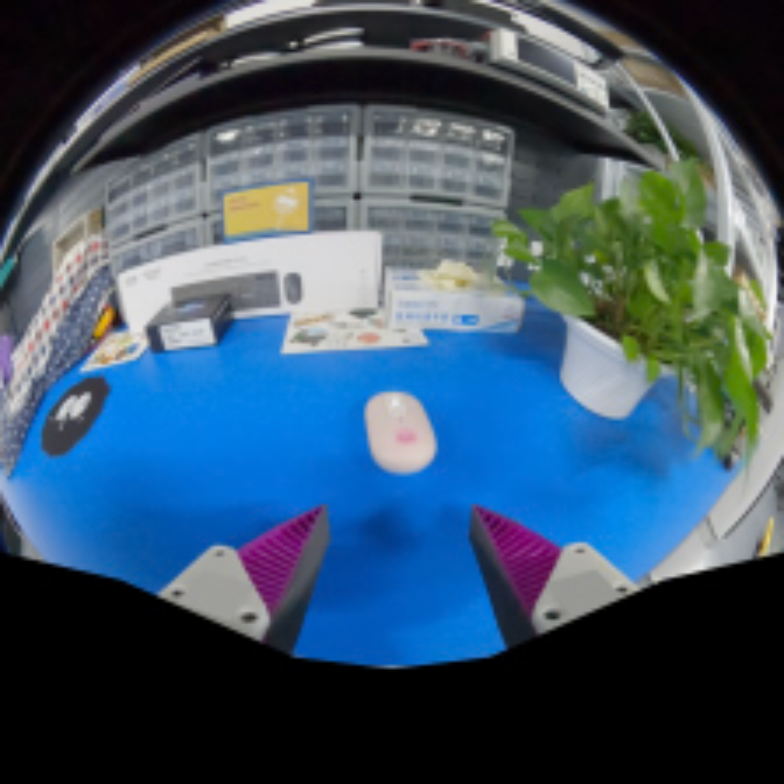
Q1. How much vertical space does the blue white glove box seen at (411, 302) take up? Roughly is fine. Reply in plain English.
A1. The blue white glove box seen at (411, 302) rises 71mm from the table.

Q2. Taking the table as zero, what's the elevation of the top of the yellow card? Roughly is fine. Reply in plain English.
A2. Measured up from the table, the highest point of the yellow card is at 225mm.

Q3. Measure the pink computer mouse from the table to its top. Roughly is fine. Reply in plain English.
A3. As it sits, the pink computer mouse is 33mm tall.

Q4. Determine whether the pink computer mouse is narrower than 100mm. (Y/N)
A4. Y.

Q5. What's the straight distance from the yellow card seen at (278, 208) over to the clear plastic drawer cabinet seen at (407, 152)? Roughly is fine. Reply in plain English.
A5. In the real scene, the yellow card seen at (278, 208) and the clear plastic drawer cabinet seen at (407, 152) are separated by 243mm, point to point.

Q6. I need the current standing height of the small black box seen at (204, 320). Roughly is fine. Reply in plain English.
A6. In this pose, the height of the small black box seen at (204, 320) is 54mm.

